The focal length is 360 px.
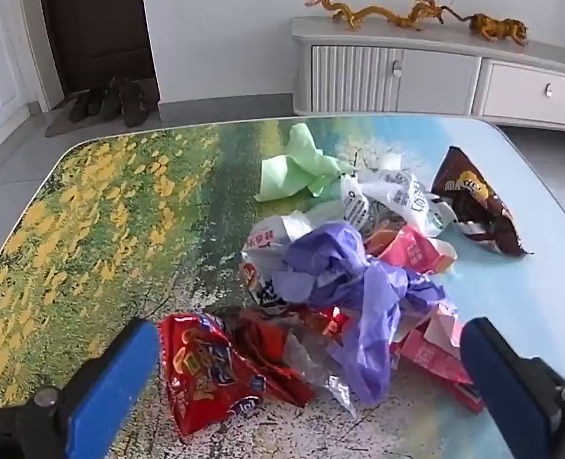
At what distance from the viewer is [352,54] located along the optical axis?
39.26 inches

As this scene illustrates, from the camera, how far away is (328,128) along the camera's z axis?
1.331 ft

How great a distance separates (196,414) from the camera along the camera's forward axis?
17.4 centimetres

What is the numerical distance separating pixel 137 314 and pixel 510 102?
4.457ft

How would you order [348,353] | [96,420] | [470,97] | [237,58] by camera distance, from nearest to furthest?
1. [96,420]
2. [348,353]
3. [470,97]
4. [237,58]

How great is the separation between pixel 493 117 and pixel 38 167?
1920mm

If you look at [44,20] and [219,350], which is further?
[44,20]

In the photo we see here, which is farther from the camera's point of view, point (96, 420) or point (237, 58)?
point (237, 58)

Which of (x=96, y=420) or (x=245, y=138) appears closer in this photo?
(x=96, y=420)

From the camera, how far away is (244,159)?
14.52 inches

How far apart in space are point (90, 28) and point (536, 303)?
2.357 meters

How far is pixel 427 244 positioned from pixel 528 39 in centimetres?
155.5

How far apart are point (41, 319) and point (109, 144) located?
26.5 centimetres

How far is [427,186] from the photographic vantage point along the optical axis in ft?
1.050

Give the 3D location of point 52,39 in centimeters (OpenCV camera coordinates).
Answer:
(-149.5, -117.5, 170.6)

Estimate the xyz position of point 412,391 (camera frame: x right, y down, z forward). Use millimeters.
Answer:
(74, 96, 185)

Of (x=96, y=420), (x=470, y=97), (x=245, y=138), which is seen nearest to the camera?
(x=96, y=420)

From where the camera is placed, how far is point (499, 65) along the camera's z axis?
3.197ft

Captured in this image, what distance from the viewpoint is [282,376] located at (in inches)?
6.29

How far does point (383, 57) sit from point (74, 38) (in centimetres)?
188.4

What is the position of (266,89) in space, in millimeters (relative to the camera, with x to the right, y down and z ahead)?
(-72, -567, 1387)

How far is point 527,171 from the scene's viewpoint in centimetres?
32.9

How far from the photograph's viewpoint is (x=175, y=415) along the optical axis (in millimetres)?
165
